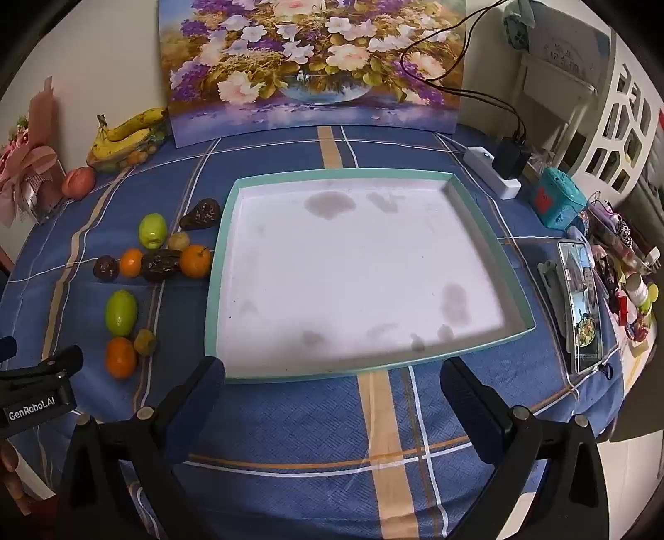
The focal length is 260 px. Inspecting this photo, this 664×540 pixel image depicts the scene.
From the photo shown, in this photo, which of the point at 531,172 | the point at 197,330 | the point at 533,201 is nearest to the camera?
the point at 197,330

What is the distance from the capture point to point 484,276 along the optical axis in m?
0.243

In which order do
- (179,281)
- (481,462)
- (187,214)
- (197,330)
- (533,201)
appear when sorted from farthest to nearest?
(533,201), (187,214), (179,281), (197,330), (481,462)

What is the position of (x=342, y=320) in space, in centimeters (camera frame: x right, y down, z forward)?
(1.0, 3.0, 21.6)

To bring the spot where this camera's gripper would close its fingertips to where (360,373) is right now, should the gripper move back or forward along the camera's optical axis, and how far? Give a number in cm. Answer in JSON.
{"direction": "forward", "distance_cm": 4.9}

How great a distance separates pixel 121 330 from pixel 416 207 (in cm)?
35.6

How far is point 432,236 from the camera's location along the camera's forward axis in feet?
0.882

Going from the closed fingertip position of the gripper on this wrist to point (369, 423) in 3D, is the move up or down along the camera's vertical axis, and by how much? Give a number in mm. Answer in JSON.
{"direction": "down", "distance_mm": 69}

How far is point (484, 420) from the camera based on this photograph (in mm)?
62

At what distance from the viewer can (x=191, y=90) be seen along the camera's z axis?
12.37 inches

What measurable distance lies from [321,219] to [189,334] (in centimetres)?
18.2

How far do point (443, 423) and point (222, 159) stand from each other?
0.447 m

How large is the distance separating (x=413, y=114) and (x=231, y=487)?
0.604m

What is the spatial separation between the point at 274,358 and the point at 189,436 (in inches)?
5.30

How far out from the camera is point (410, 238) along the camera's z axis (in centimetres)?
26.6

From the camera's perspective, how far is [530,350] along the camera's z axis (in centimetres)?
19.9

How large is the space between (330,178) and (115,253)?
30.6cm

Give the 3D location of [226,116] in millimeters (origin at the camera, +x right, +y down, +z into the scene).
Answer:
(-194, -314, 369)

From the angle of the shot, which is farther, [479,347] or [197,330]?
[197,330]

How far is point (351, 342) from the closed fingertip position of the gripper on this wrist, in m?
0.079

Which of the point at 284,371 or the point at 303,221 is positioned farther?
the point at 303,221

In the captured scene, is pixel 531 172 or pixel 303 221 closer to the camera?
pixel 303 221

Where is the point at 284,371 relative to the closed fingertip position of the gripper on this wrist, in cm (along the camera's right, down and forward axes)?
(-3.8, 3.2, 6.3)

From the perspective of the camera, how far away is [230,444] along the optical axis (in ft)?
0.516

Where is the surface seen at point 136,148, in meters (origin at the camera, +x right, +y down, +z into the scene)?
(-0.394, -0.276, 0.346)

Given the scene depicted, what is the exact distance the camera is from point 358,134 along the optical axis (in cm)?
39.4

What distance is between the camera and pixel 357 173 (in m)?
0.290
